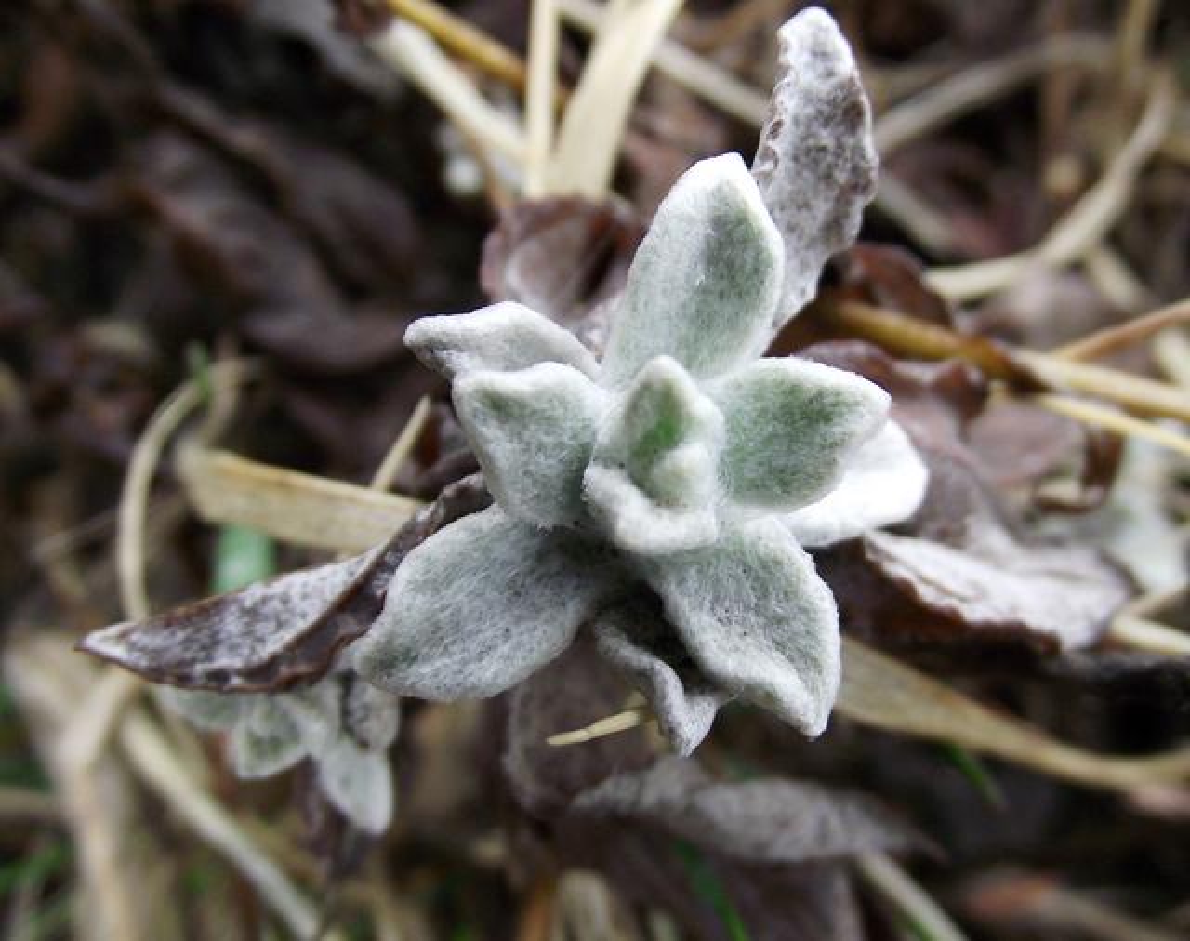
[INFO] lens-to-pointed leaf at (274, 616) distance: 129 mm
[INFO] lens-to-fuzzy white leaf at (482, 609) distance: 119 mm
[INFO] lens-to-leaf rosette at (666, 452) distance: 112 mm
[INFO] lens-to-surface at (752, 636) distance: 118 mm
